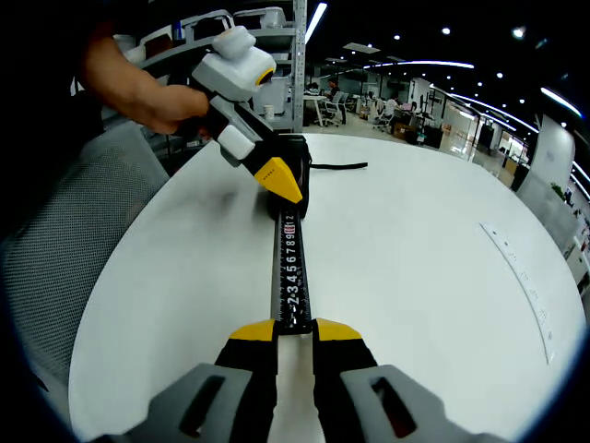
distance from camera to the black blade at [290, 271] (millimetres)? 150
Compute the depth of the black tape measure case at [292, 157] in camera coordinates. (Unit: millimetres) 191
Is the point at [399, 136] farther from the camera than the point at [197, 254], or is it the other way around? point at [399, 136]
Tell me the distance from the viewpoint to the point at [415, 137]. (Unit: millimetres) 3541
